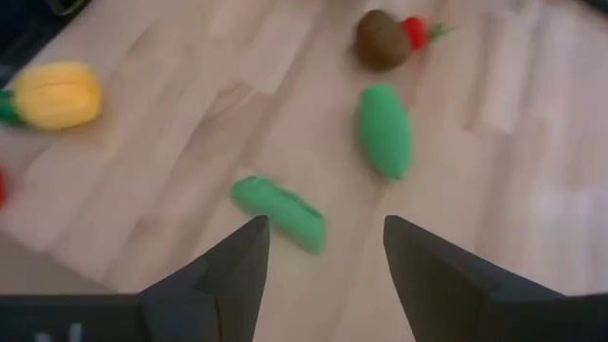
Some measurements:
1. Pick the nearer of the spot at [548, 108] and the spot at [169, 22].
spot at [169, 22]
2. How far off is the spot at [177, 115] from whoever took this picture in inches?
11.2
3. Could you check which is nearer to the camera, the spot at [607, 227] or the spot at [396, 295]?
spot at [396, 295]
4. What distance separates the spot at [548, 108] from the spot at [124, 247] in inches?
20.0
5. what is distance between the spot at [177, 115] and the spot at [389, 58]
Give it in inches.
8.6
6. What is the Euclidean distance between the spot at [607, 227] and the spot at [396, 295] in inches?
11.5
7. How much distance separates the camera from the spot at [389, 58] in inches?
12.9
